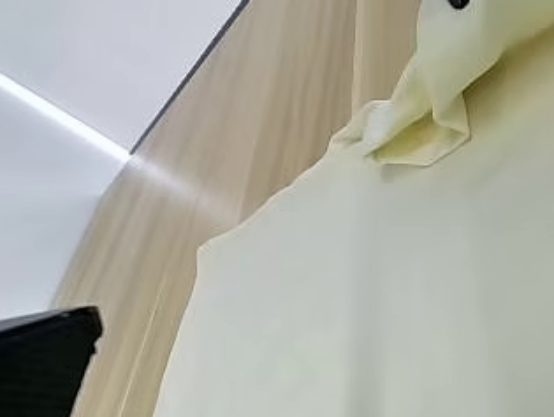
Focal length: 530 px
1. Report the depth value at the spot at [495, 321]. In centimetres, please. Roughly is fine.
17 cm
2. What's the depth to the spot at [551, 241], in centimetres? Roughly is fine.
17 cm
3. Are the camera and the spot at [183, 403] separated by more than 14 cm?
yes
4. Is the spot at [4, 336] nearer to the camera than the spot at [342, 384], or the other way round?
the spot at [4, 336]
